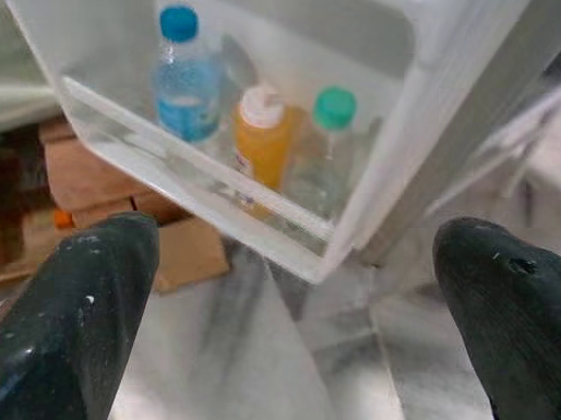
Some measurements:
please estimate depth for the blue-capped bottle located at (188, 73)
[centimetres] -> The camera is 37.2 cm from the blue-capped bottle located at (188, 73).
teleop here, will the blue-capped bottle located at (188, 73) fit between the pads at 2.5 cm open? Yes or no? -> No.
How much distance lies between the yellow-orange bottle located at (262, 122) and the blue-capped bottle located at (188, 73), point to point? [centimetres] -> It's about 7.4 cm.
